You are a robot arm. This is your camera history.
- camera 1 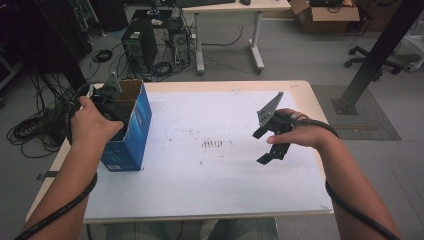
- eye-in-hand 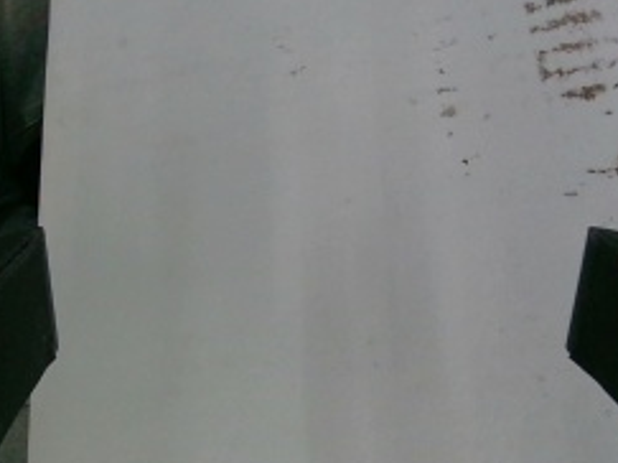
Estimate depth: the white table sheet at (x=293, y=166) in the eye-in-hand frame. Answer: 23.5 centimeters
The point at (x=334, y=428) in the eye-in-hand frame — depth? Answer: 21.0 centimeters
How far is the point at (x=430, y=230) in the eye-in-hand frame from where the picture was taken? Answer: 22.5 centimeters
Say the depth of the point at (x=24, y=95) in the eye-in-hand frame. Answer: 44.1 centimeters
